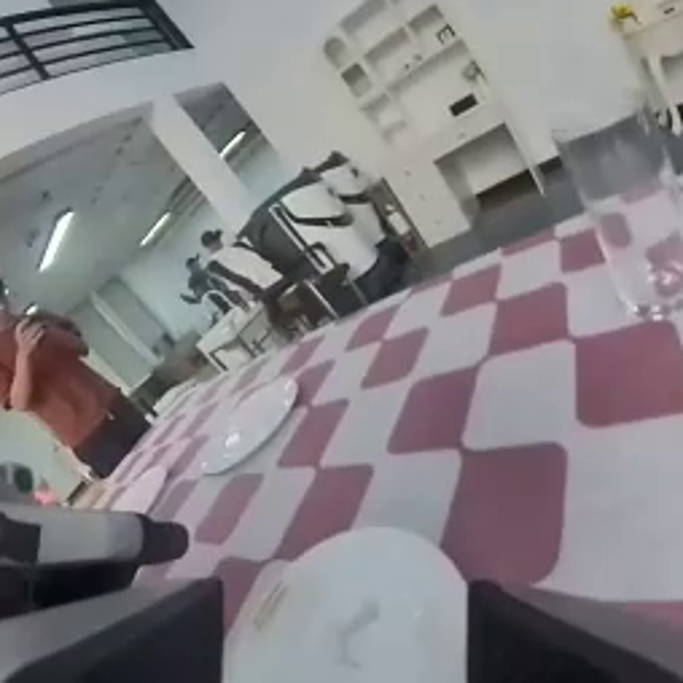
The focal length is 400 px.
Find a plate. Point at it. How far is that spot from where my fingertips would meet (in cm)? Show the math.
Where the fingertips would meet: at (317, 576), depth ≈ 10.7 cm
Plate: at (256, 418), depth ≈ 50.1 cm
Ahead = object depth - fingertip depth = 50.1 - 10.7 = 39.4 cm
Right of the fingertips ≈ -10.1 cm
Down from the fingertips ≈ -1.3 cm
Straight-line distance = sqrt(ahead^2 + right^2 + down^2) = sqrt(39.4^2 + (-10.1)^2 + (-1.3)^2) = 40.7 cm
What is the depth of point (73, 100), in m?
2.211
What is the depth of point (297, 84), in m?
3.062
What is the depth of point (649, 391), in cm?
18.7
